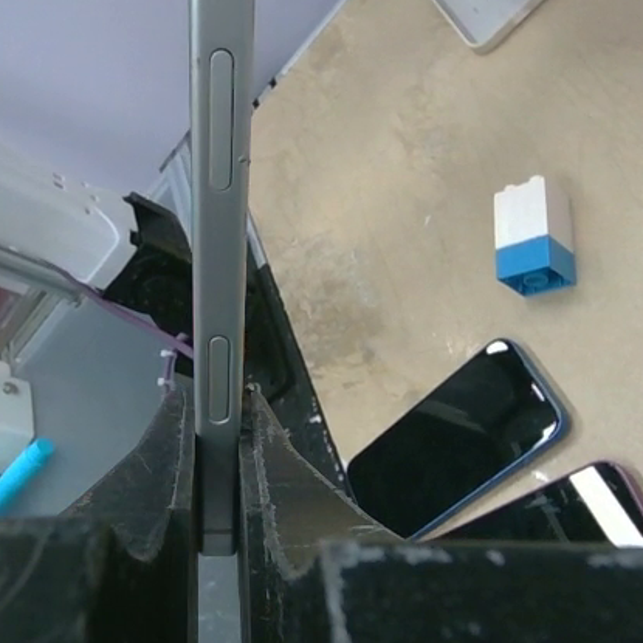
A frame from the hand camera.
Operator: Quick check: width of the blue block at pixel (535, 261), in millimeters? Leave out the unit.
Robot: 43
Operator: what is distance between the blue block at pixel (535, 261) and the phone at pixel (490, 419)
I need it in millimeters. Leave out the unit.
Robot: 94
